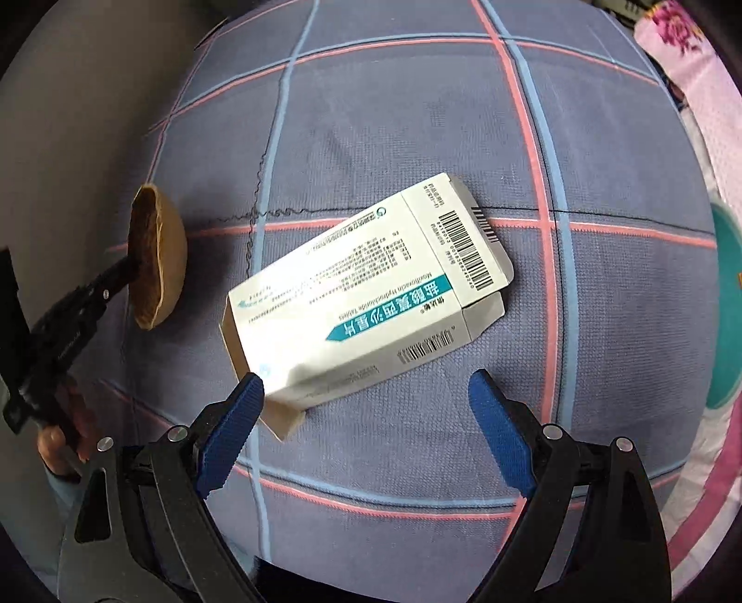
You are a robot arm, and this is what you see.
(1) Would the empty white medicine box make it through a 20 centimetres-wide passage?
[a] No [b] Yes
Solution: [b] Yes
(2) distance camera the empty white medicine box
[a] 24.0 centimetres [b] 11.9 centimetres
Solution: [b] 11.9 centimetres
